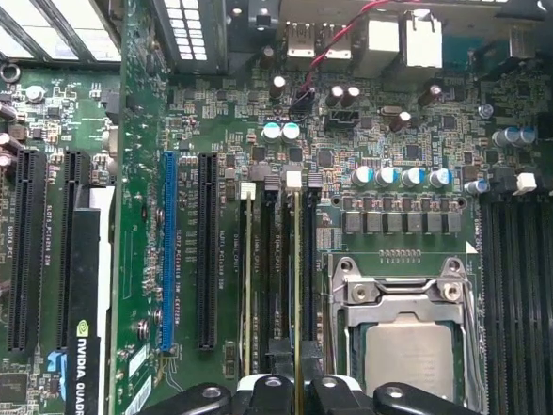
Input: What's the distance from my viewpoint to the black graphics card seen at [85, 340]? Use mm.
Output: Close to 104 millimeters.
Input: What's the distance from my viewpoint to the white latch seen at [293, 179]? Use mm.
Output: Its depth is about 167 millimeters.
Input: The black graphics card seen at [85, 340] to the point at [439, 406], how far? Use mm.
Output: Straight line: 96 millimeters.
